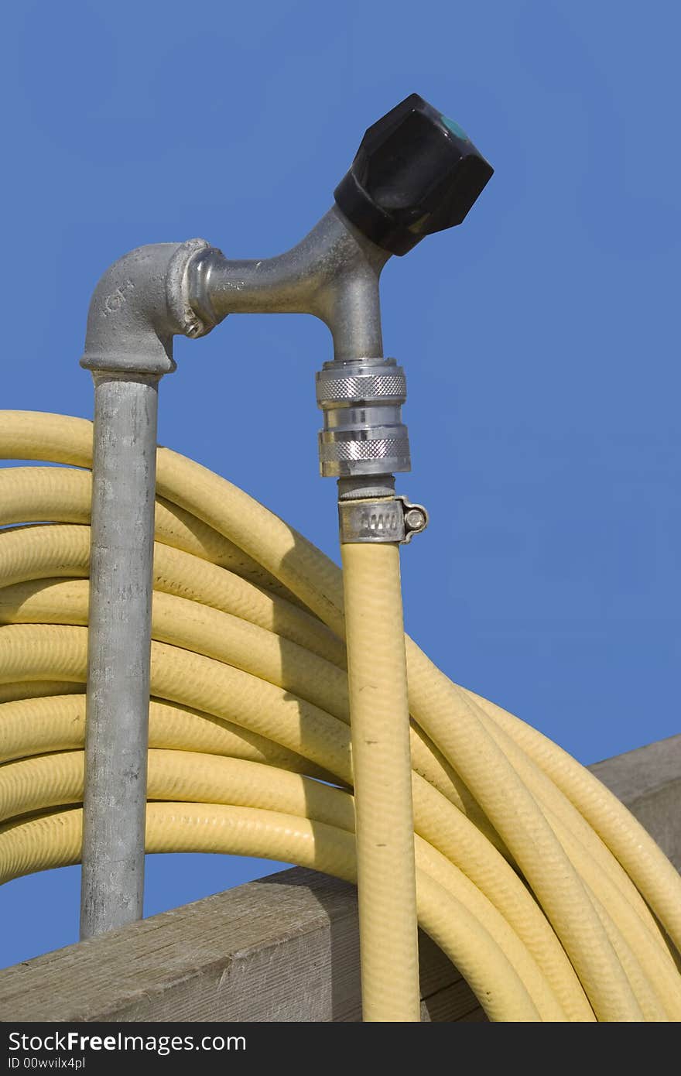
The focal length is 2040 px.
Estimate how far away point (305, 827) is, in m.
0.773
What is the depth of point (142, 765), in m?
0.761
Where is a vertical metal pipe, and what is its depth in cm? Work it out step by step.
Position in the image: (120, 651)
Edge pixels: (111, 926), (128, 375)
Apparent span = sqrt((128 - 111)^2 + (926 - 375)^2) = 551 px
True span: about 20.4 cm
Depth = focal length * true span / apparent span = 2040 * 20.4 / 551 = 75.5 cm
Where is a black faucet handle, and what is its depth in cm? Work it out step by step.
Position in the image: (411, 176)
Edge pixels: (361, 231), (458, 126)
Apparent span = sqrt((458 - 361)^2 + (231 - 126)^2) = 143 px
True span: about 4.7 cm
Depth = focal length * true span / apparent span = 2040 * 4.7 / 143 = 67.0 cm
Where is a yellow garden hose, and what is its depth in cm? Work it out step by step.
Position in the image: (383, 781)
Edge pixels: (370, 543), (393, 1017)
Apparent span = sqrt((393 - 370)^2 + (1017 - 543)^2) = 475 px
True span: about 16.1 cm
Depth = focal length * true span / apparent span = 2040 * 16.1 / 475 = 69.1 cm
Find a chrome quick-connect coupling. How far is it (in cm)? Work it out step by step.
Position in the image: (366, 449)
Edge pixels: (353, 361), (381, 541)
Apparent span = sqrt((381 - 353)^2 + (541 - 361)^2) = 182 px
True span: about 6.2 cm
Depth = focal length * true span / apparent span = 2040 * 6.2 / 182 = 69.5 cm
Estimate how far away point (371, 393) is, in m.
0.684
